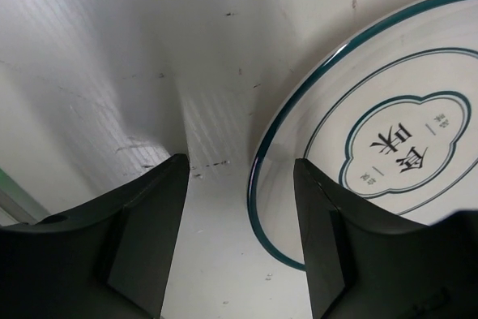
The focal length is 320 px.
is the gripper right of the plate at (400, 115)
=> No.
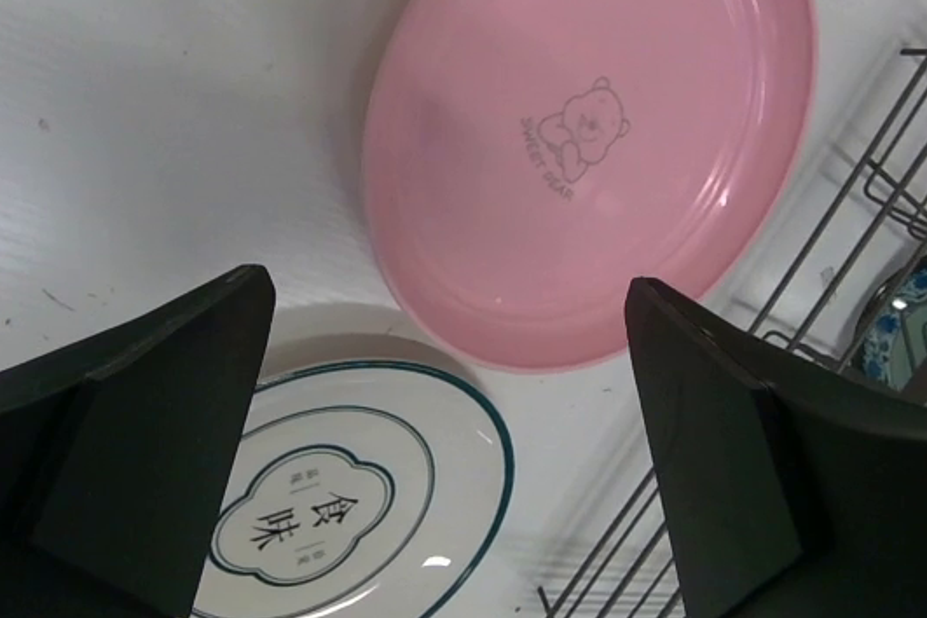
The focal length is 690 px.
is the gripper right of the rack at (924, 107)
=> No.
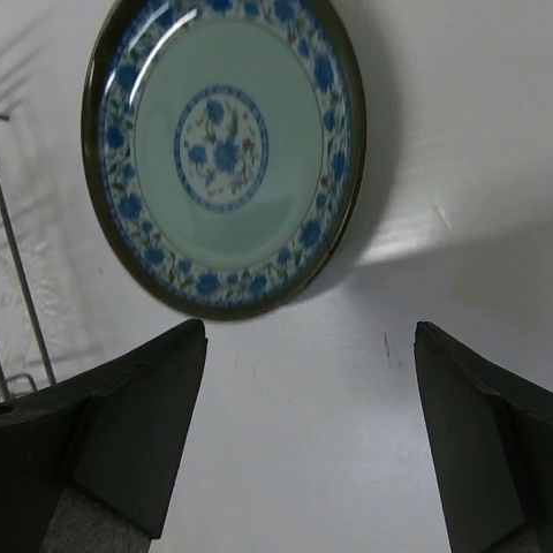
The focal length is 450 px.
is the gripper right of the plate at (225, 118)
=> Yes.
